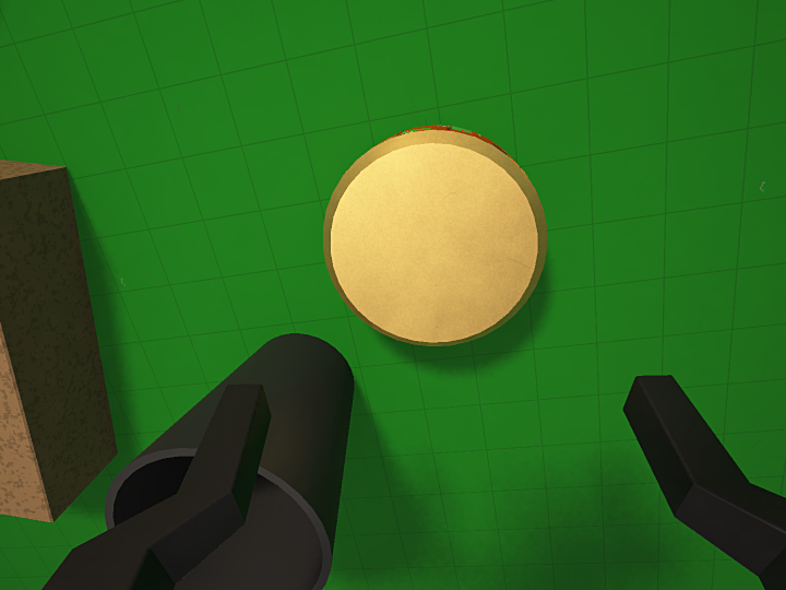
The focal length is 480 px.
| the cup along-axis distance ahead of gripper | 1.7 cm |
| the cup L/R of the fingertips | left |
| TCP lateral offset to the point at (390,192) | 1.3 cm to the left |
